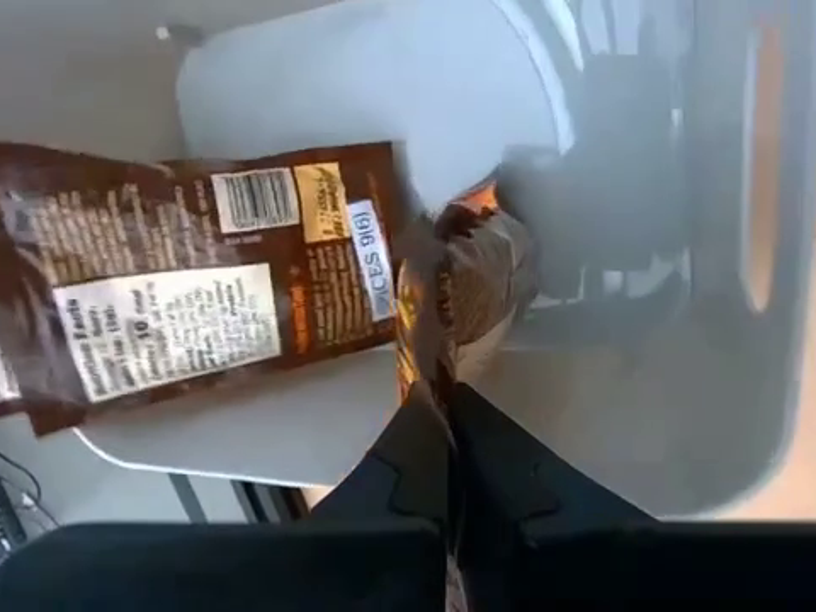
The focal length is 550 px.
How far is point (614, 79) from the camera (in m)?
0.16
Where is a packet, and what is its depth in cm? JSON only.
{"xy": [80, 283], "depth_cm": 15.6}
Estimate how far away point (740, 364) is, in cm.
12.9
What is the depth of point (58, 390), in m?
0.16
